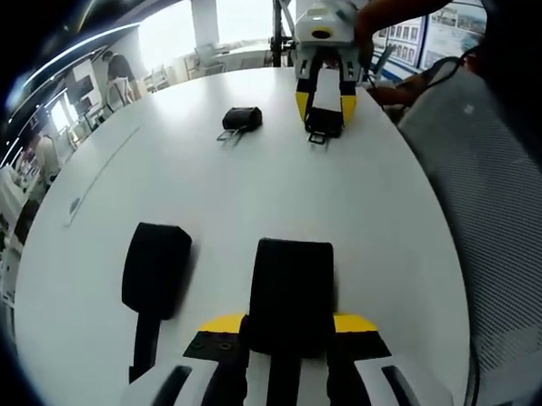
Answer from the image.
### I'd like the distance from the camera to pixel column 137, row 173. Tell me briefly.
The depth of pixel column 137, row 173 is 23.6cm.

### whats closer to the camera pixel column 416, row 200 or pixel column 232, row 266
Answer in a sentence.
From the camera's viewpoint, the closer of pixel column 416, row 200 and pixel column 232, row 266 is pixel column 232, row 266.

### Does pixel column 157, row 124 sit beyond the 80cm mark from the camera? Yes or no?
No.

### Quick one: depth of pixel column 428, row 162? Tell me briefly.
The depth at pixel column 428, row 162 is 20.5cm.

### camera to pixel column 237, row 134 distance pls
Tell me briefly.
The depth of pixel column 237, row 134 is 26.0cm.

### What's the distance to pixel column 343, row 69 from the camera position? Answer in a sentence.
The image puts pixel column 343, row 69 at a depth of 21.1cm.

